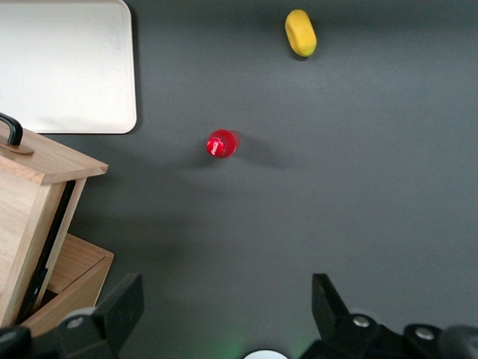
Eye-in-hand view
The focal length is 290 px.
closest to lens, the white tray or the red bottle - the red bottle
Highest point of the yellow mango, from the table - 5.8 cm
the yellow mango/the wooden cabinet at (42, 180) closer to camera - the wooden cabinet
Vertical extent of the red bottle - 18.3 cm
